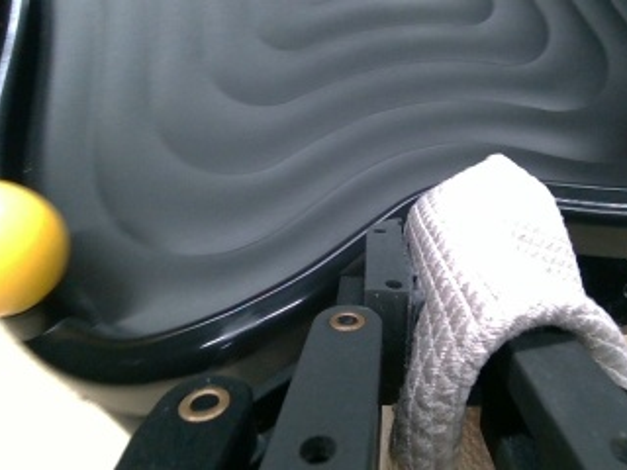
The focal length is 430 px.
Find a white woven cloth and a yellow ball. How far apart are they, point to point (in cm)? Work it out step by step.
White woven cloth: at (498, 279), depth ~ 7.4 cm
Yellow ball: at (14, 232), depth ~ 9.3 cm
Offset in the image plane ~ 10.1 cm
Depth offset = 9.3 - 7.4 = 1.9 cm
Total distance = sqrt(offset in the image plane**2 + depth offset**2) = sqrt(10.1**2 + 1.9**2) = 10.3 cm
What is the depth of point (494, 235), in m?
0.084
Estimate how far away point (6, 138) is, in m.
0.132
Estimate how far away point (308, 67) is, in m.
0.160
